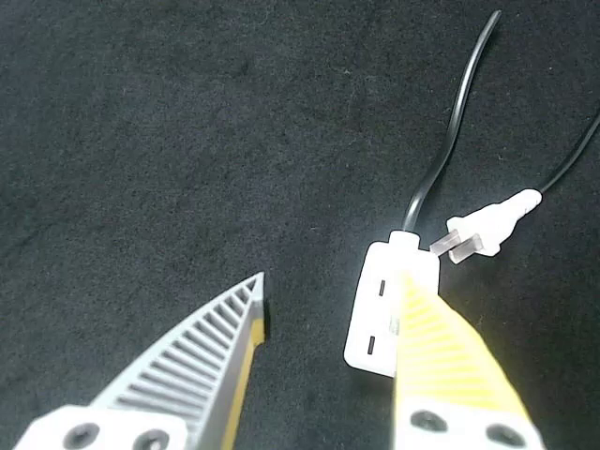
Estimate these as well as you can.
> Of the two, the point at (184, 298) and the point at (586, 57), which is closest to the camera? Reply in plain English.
Of the point at (184, 298) and the point at (586, 57), the shallower in depth is the point at (184, 298).
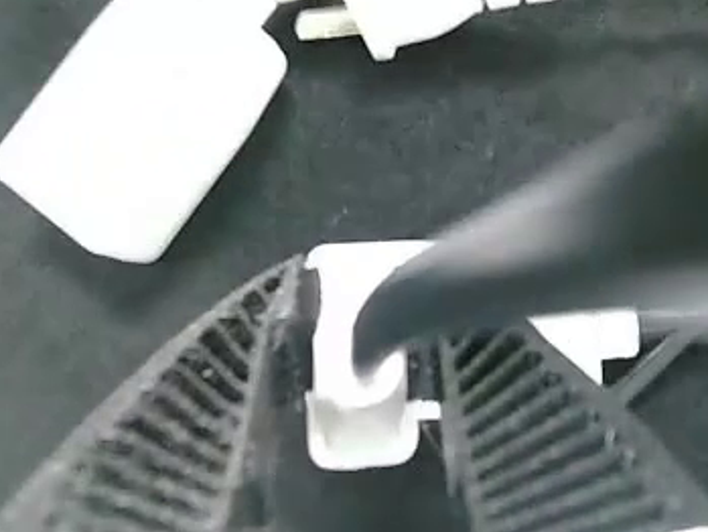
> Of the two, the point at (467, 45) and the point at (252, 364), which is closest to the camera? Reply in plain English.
Of the point at (467, 45) and the point at (252, 364), the shallower in depth is the point at (252, 364).
